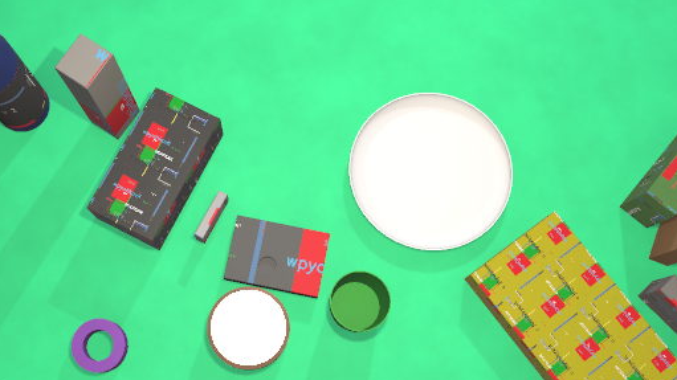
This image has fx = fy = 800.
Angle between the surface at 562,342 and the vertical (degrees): 90
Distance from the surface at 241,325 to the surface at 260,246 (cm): 8.8
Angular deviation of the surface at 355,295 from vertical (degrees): 90
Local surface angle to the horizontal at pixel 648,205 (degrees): 90
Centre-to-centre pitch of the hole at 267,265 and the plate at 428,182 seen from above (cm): 20.7
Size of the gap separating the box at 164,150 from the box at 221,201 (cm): 2.9
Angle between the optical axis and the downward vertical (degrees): 15
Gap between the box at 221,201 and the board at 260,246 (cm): 1.8
